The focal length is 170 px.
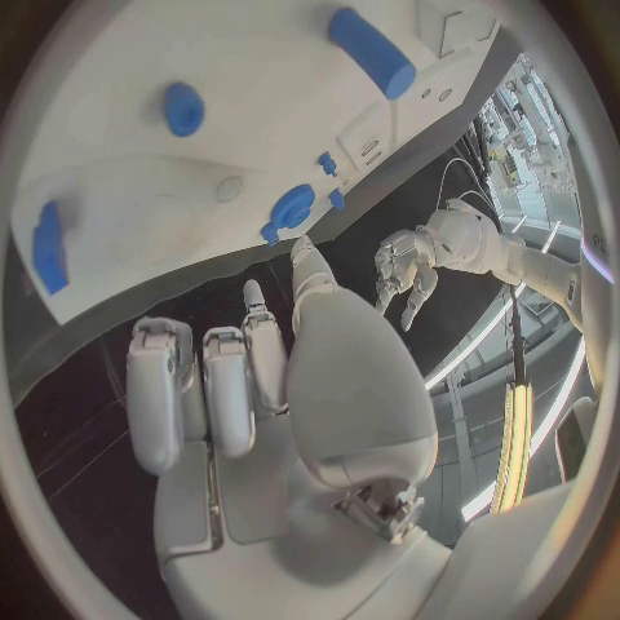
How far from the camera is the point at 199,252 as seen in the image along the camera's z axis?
6.29 inches

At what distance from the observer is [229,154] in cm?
8.6

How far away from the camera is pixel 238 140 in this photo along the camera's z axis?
0.082 m

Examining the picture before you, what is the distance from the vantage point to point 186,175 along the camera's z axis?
7.6 centimetres

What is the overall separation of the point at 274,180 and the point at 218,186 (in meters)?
0.058

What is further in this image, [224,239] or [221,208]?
[224,239]

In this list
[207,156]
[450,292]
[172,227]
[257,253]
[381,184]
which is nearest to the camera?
[207,156]

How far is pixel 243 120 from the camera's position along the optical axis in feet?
0.236

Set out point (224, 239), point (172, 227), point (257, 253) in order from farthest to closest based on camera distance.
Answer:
point (257, 253) → point (224, 239) → point (172, 227)

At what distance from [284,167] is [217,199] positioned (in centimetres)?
6.4

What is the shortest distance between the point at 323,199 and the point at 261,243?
0.118m

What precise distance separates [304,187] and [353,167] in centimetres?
9.3

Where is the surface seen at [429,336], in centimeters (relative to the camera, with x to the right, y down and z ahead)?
(89.4, 15.1, 105.2)

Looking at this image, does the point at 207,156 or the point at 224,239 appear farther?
the point at 224,239

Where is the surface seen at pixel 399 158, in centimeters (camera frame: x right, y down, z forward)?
(19.5, -24.9, 27.3)

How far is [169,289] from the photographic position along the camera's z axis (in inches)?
6.88

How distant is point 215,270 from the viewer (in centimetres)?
23.1

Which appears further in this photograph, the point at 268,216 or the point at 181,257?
the point at 268,216

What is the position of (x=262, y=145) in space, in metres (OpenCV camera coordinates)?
(-0.029, -0.091, 0.098)

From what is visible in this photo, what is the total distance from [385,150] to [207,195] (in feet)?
0.783

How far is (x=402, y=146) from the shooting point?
226 millimetres

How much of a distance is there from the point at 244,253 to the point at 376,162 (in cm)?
24.2

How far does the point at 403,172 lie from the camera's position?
399mm
